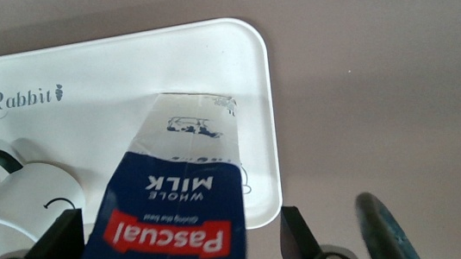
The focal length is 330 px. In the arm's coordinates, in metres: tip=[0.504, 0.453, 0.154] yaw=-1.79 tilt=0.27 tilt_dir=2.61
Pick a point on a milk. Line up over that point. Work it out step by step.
Milk: at (171, 220)
Spot straight below the gripper: (200, 114)
Error right in the picture ≈ -0.002 m
Error up in the picture ≈ 0.008 m (measured parallel to the ground, though from here the point appears below the landing spot)
Picture right, in the arm's axes = (cos(yaw), sin(yaw)) = (cos(-1.79), sin(-1.79)) = (-0.217, -0.976)
Picture up, in the arm's axes = (-sin(yaw), cos(yaw)) = (0.976, -0.217)
Move = error right × picture right + error up × picture up = -0.002 × (-0.217, -0.976) + 0.008 × (0.976, -0.217) = (0.008, 0.000) m
New position = tip + move = (0.504, 0.453) + (0.008, 0.000) = (0.512, 0.453) m
Length of the move = √(0.008² + 0.000²) = 0.008 m
Already lined up (within 0.02 m)? 0.008 < 0.02, so yes
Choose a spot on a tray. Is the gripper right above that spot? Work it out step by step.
Tray: at (99, 73)
Spot straight below the gripper: (200, 114)
Error right in the picture ≈ -0.094 m
Error up in the picture ≈ 0.020 m
Picture right, in the arm's axes = (cos(yaw), sin(yaw)) = (cos(-1.79), sin(-1.79)) = (-0.217, -0.976)
Picture up, in the arm's axes = (-sin(yaw), cos(yaw)) = (0.976, -0.217)
Move = error right × picture right + error up × picture up = -0.094 × (-0.217, -0.976) + 0.020 × (0.976, -0.217) = (0.040, 0.087) m
New position = tip + move = (0.504, 0.453) + (0.040, 0.087) = (0.544, 0.540) m
Length of the move = √(0.040² + 0.087²) = 0.096 m
Lined up (within 0.02 m)? 0.096 ≥ 0.02, so no
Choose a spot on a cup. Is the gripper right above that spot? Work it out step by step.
Cup: at (21, 206)
Spot straight below the gripper: (200, 114)
Error right in the picture ≈ -0.147 m
Error up in the picture ≈ -0.074 m
Picture right, in the arm's axes = (cos(yaw), sin(yaw)) = (cos(-1.79), sin(-1.79)) = (-0.217, -0.976)
Picture up, in the arm's axes = (-sin(yaw), cos(yaw)) = (0.976, -0.217)
Move = error right × picture right + error up × picture up = -0.147 × (-0.217, -0.976) + (-0.074) × (0.976, -0.217) = (-0.040, 0.160) m
New position = tip + move = (0.504, 0.453) + (-0.040, 0.160) = (0.464, 0.613) m
Length of the move = √((-0.040)² + 0.160²) = 0.165 m
Lined up (within 0.02 m)? 0.165 ≥ 0.02, so no
